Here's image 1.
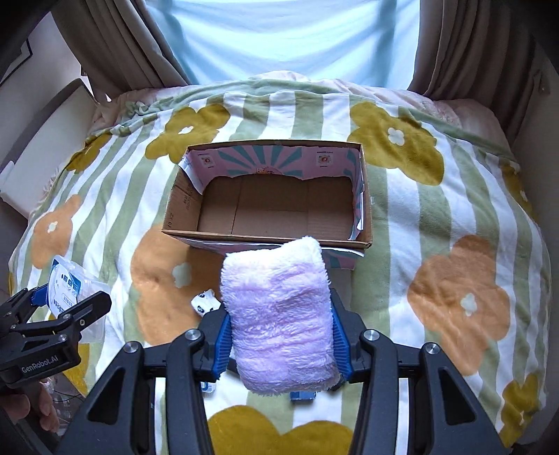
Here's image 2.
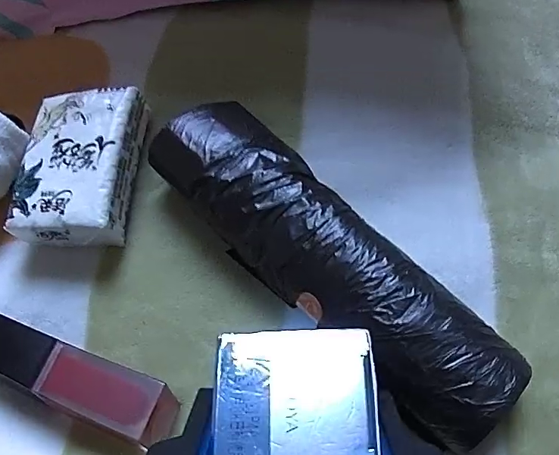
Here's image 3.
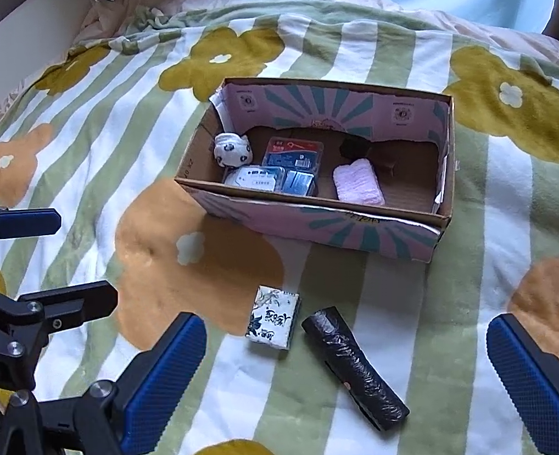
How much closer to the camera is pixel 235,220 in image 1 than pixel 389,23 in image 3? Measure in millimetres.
165 mm.

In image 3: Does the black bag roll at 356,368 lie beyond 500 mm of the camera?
No.

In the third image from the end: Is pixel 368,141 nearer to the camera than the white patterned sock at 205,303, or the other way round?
The white patterned sock at 205,303.

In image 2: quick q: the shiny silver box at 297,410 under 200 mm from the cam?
Yes.

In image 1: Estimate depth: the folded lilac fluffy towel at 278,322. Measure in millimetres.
88 mm.

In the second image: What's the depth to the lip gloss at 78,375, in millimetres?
130 mm.

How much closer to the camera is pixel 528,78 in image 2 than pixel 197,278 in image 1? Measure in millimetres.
177 mm.

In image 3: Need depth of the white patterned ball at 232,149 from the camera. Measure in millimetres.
434 mm.

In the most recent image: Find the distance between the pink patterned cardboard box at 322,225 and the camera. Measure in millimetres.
367 mm.

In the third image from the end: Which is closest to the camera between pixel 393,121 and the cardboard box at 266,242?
The cardboard box at 266,242.

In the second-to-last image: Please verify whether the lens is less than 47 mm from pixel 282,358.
No.

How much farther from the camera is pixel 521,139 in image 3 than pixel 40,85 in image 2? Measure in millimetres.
179 mm.

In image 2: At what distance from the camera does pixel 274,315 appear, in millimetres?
146 mm.

